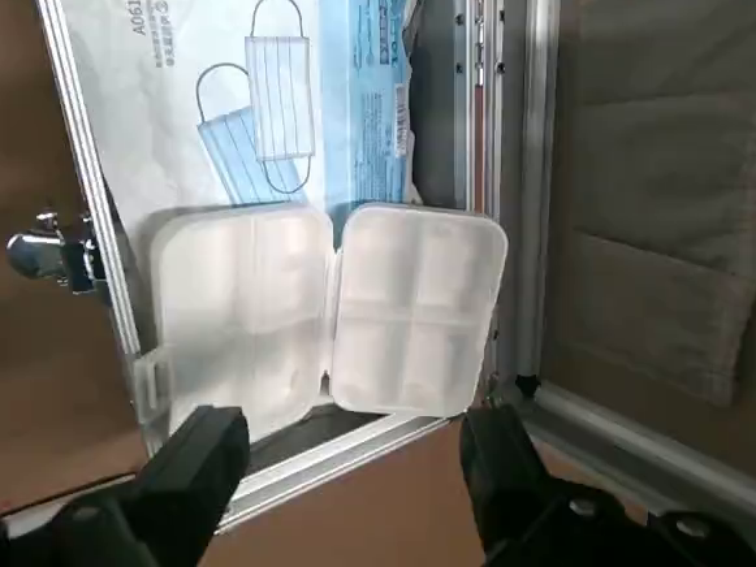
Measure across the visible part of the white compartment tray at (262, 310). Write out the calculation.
True span ≈ 14.8 cm
Edge pixels: (158, 321), (489, 321)
Span in pixels = 489 - 158 = 331 px
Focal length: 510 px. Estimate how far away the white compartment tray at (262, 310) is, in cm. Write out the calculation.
Distance = focal length × true span / span in pixels = 510 × 14.8 / 331 = 22.8 cm
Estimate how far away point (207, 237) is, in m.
0.193
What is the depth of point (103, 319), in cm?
27.4
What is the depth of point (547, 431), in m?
0.260
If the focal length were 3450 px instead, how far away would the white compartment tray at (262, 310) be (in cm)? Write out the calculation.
Distance = focal length × true span / span in pixels = 3450 × 14.8 / 331 = 154.3 cm
